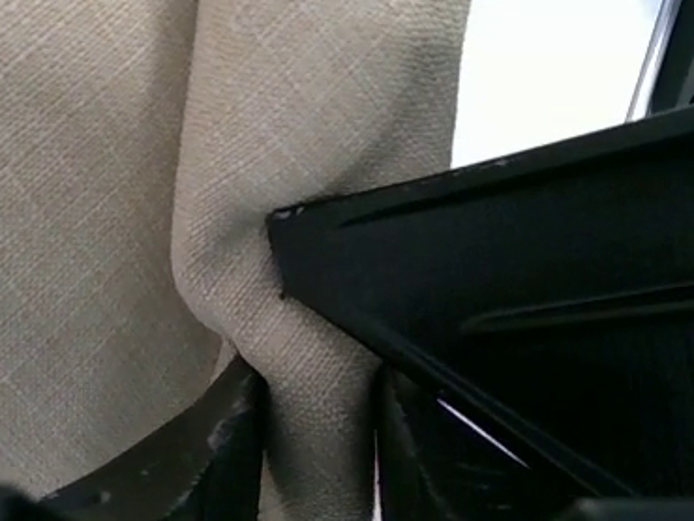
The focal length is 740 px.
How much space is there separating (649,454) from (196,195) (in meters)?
0.078

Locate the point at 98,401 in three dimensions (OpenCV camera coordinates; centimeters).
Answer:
(-4.3, 2.5, 12.6)

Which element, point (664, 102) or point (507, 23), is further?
point (664, 102)

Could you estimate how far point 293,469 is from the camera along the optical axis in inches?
5.31

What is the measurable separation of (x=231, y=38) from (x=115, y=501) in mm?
71

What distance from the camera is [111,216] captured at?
11.7 centimetres

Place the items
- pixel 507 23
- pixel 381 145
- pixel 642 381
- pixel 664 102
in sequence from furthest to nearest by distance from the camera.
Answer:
pixel 664 102 > pixel 507 23 > pixel 381 145 > pixel 642 381

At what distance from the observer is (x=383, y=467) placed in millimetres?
116

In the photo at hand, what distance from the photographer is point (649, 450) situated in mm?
100

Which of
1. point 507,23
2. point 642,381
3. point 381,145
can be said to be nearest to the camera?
point 642,381

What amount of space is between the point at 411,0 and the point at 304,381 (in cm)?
6.5

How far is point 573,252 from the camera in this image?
0.330 feet

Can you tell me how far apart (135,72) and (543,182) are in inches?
2.48

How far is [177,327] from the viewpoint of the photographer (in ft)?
0.444

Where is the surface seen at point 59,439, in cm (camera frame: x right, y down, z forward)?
(-4.9, 3.0, 12.2)

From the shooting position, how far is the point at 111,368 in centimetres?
12.6

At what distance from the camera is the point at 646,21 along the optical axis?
257 mm

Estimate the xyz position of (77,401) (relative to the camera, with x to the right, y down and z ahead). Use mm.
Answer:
(-46, 24, 123)

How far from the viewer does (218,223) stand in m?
0.122

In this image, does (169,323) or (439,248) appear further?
(169,323)

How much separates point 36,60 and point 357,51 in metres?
0.047
